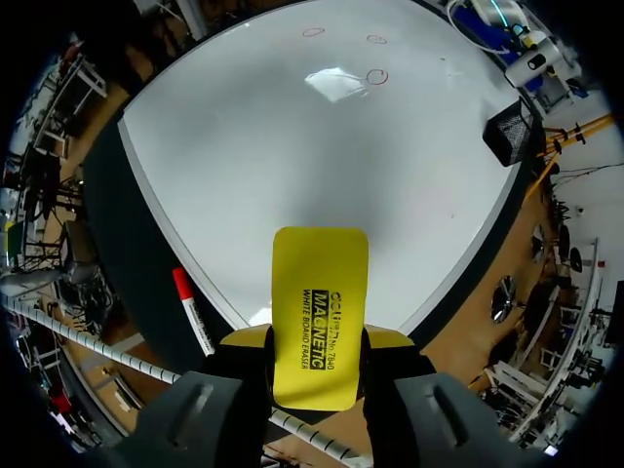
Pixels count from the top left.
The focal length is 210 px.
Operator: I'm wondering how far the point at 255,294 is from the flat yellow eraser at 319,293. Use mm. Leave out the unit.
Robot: 133
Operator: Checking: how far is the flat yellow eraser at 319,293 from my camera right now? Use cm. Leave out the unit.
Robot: 9.2
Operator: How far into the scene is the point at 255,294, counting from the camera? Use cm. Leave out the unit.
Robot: 20.3
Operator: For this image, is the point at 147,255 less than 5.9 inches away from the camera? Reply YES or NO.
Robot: NO
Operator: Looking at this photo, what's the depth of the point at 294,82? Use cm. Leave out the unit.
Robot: 21.4
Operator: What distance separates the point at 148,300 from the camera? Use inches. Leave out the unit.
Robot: 7.9
